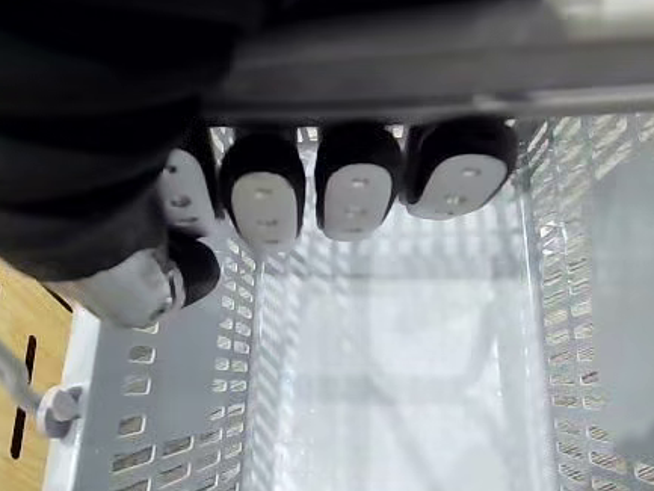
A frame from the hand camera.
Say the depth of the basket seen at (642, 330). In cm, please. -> That's 22.9 centimetres.
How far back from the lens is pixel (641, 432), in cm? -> Its depth is about 22.9 centimetres.
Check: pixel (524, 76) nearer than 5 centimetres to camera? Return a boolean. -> false
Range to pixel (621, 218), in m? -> It's about 0.246 metres away.
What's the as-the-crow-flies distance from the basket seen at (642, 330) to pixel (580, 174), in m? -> Looks like 0.097 metres.
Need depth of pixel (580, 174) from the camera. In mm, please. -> It's roughly 285 millimetres from the lens.
